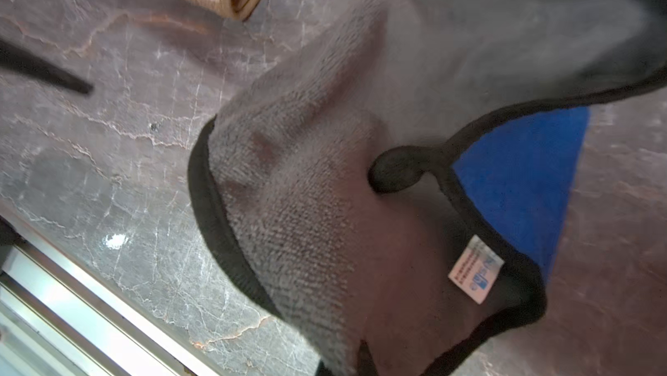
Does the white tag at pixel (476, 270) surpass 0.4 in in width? yes
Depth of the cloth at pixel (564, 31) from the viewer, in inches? 7.0
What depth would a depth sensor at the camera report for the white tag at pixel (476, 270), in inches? 6.8
